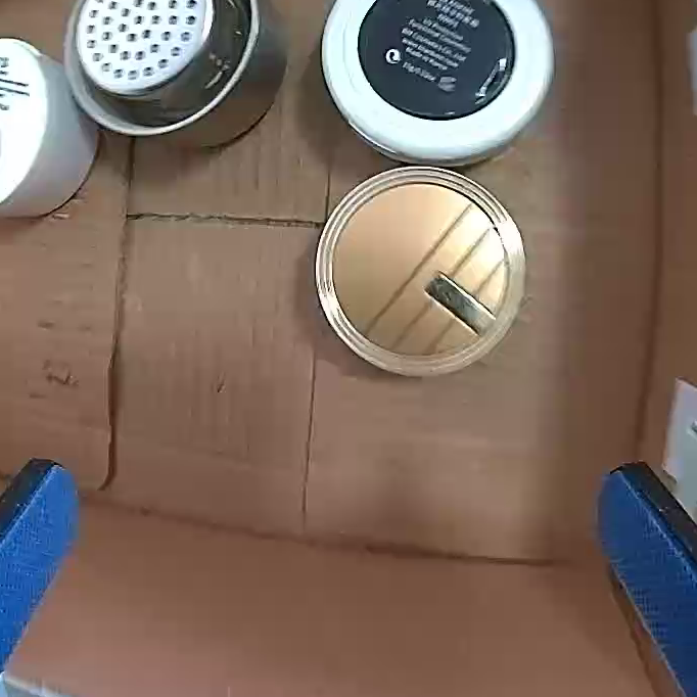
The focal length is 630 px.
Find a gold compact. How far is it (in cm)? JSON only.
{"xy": [420, 269], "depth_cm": 18.9}
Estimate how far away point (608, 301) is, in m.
0.208
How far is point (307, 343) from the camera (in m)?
0.228
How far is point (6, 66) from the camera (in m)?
0.202
